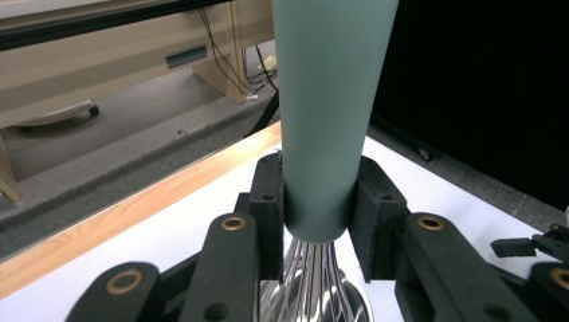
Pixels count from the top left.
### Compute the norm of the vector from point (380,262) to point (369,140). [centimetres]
50.0 centimetres

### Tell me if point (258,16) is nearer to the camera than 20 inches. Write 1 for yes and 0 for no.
0

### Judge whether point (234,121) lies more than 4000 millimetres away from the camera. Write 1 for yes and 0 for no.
0

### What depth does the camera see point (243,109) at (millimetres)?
1719 millimetres

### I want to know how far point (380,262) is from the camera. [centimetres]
7.8 centimetres

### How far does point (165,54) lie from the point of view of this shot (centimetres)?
131.3 centimetres

